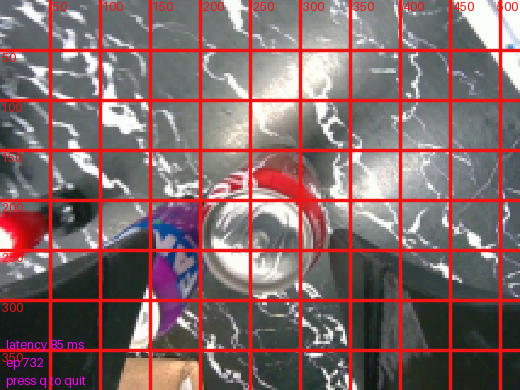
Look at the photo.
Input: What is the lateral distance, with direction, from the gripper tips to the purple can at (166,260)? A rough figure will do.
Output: left: 0.05 metres
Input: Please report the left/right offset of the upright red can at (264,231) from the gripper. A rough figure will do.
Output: right: 0.01 metres
